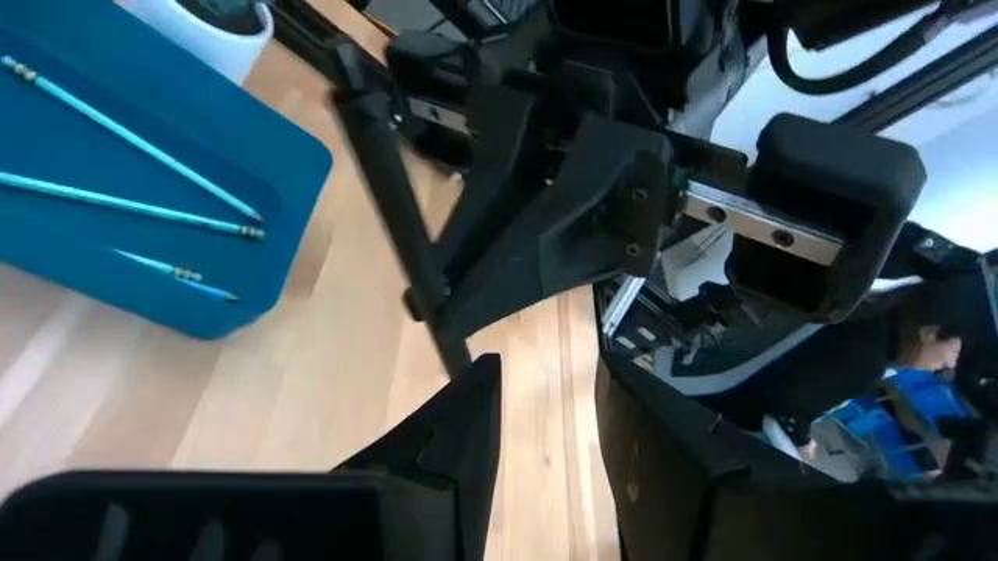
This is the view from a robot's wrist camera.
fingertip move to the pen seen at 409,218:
0.032 metres to the left / 0.030 metres up / 0.019 metres forward
